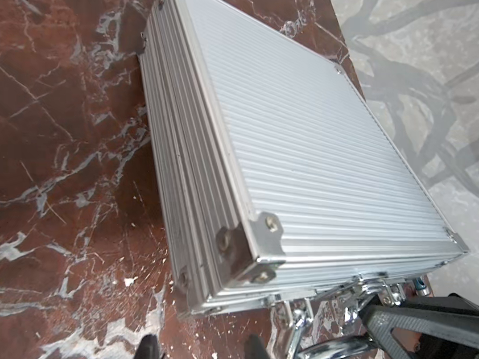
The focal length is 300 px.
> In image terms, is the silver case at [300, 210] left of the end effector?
no
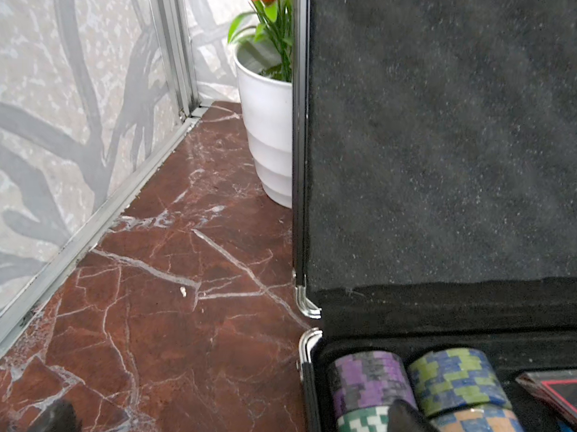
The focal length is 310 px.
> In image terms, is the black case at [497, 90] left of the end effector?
no
